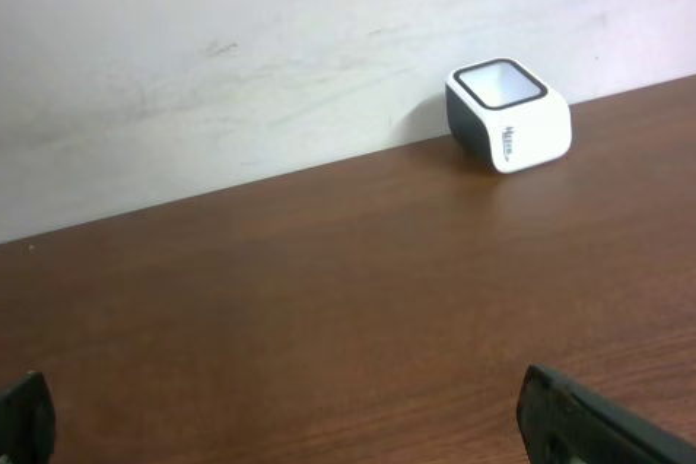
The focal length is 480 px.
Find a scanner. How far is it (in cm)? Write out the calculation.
Pixel: (508, 114)
Edge pixels: (449, 129), (565, 100)
Apparent size = √((565 - 449)² + (129 - 100)²) = 120 px
Real size ≈ 12.6 cm
Distance = focal length · real size / apparent size = 480 · 12.6 / 120 = 50.4 cm
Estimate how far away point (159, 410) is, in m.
0.334
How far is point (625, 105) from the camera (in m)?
0.575
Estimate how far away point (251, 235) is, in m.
0.519
